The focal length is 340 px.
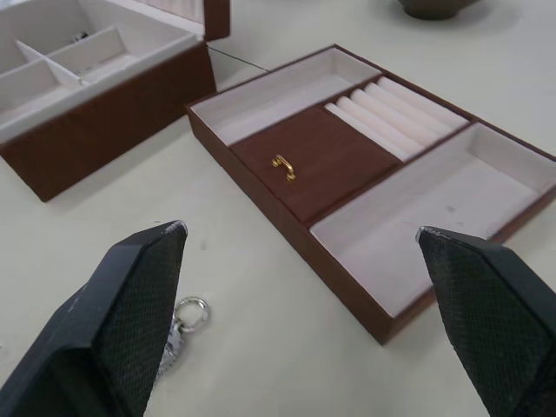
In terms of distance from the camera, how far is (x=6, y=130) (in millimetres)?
209

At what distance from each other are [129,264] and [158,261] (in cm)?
1.1

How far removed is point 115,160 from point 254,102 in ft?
0.400

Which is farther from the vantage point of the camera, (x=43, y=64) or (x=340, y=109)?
(x=43, y=64)

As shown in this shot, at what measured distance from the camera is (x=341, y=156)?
0.211 meters

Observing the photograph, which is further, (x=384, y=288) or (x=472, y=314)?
(x=384, y=288)

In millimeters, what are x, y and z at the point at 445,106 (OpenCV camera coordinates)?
(122, -75, 241)

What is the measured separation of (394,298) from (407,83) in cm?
17.1

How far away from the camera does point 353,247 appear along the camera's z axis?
199 mm

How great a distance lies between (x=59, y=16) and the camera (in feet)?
1.228

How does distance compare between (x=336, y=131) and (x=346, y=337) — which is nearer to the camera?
(x=346, y=337)

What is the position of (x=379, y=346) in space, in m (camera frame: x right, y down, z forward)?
(0.051, 0.067, 0.166)

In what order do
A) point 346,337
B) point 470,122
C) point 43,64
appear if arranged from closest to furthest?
point 346,337, point 470,122, point 43,64

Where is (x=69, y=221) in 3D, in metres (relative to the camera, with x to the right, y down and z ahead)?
(-0.144, 0.007, 0.233)

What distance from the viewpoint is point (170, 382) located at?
16.1cm

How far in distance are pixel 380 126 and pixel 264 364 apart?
168mm

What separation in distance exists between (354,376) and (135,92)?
0.792 ft

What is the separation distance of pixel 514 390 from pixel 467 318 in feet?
0.056

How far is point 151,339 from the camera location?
0.244ft

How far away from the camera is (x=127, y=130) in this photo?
265mm

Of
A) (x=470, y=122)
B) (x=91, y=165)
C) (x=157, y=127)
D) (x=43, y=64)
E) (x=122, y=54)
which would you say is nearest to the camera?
(x=470, y=122)

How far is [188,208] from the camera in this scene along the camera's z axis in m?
0.232

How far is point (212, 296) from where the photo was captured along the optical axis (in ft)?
0.617
